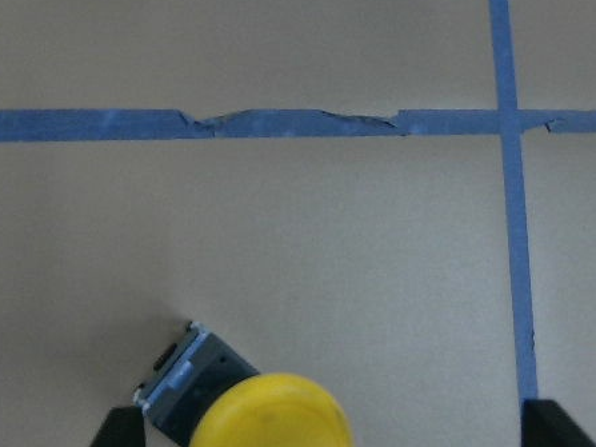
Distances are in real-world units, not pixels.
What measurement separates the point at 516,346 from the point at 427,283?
0.049m

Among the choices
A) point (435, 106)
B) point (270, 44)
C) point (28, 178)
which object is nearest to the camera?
point (28, 178)

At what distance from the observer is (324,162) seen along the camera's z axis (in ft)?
0.725

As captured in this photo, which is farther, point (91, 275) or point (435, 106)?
point (435, 106)

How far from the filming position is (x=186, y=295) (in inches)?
8.01

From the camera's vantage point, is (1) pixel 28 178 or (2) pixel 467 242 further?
(2) pixel 467 242

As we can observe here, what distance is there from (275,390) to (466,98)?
143 millimetres

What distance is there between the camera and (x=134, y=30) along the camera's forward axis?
0.197 m

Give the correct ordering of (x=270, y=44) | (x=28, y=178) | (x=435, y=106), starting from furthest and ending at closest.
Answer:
1. (x=435, y=106)
2. (x=270, y=44)
3. (x=28, y=178)

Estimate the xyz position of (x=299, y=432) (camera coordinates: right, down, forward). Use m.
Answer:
(0.000, 0.053, 0.160)

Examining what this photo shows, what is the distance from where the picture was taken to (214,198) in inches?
8.13

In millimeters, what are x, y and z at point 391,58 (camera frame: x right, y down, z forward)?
(35, -63, 231)

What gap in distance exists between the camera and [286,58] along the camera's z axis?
0.216 meters

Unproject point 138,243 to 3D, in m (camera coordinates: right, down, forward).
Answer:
(-0.051, 0.006, 0.198)

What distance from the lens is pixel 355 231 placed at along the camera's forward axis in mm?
226

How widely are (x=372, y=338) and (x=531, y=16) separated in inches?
5.85

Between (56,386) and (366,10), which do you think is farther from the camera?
(366,10)

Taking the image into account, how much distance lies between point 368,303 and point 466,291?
4.3cm

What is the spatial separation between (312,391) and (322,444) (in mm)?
13

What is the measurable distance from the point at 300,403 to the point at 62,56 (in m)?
0.126

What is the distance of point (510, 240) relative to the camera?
0.251 meters

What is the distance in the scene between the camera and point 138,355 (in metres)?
0.198

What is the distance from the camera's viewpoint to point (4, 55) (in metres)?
0.183
